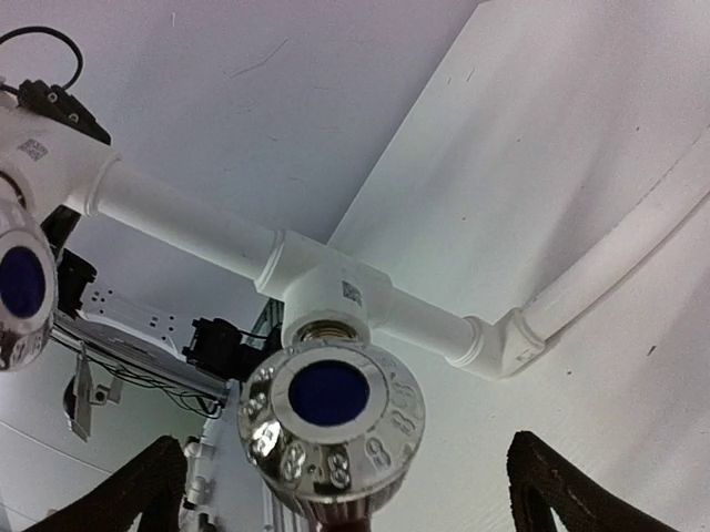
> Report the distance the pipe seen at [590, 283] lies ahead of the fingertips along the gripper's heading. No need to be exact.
103 millimetres
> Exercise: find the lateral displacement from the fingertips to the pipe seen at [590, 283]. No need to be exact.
right 137 millimetres
